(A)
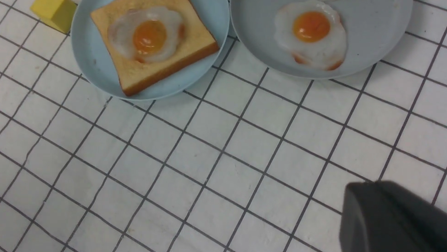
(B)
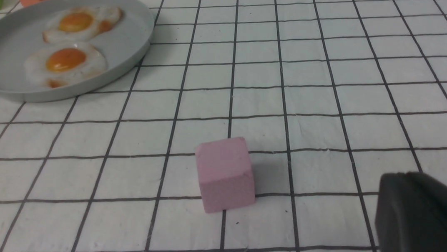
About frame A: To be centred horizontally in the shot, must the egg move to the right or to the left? Left.
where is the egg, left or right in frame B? Left.
